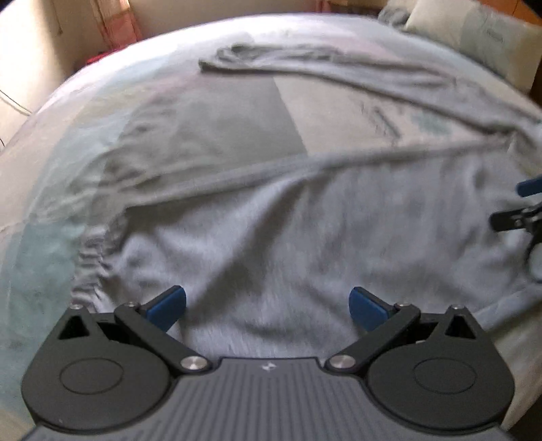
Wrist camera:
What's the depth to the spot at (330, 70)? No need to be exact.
376 mm

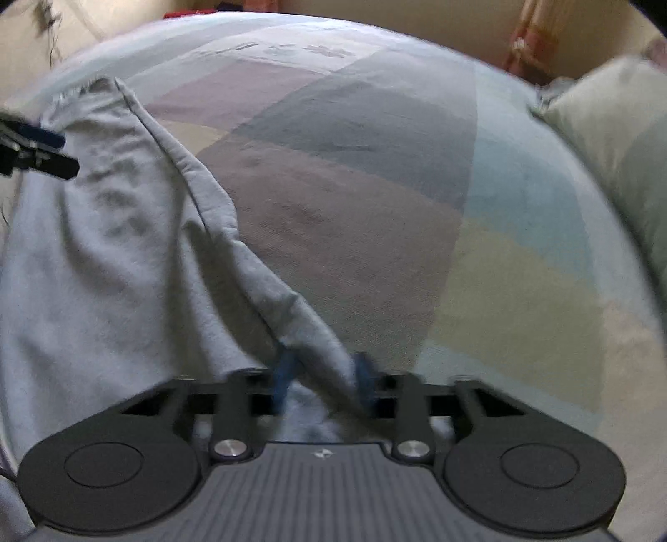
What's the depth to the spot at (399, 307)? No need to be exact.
196 mm

